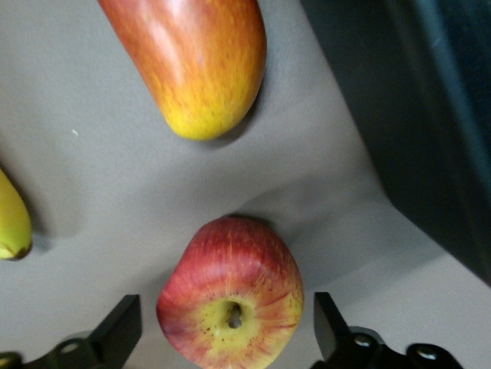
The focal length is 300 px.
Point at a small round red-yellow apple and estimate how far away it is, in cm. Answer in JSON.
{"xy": [231, 300], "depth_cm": 12.9}
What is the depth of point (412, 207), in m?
0.143
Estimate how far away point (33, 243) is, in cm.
18.2
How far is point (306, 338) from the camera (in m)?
0.200
